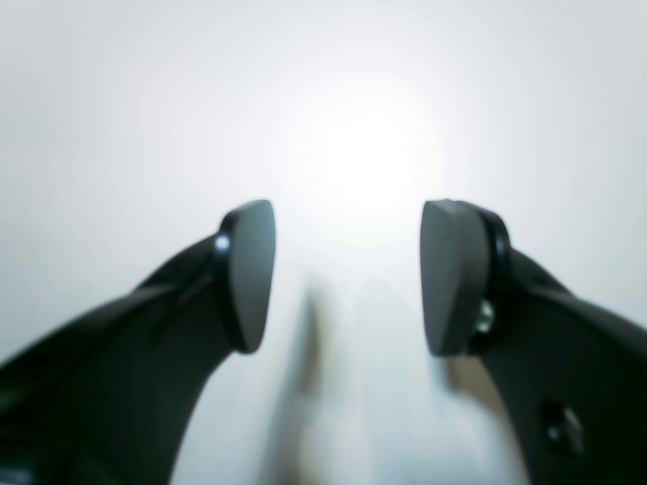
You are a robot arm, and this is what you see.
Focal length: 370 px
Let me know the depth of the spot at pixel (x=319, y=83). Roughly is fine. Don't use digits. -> eighteen centimetres
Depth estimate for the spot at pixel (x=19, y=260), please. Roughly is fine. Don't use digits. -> twenty-one centimetres
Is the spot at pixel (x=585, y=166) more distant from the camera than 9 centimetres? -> yes
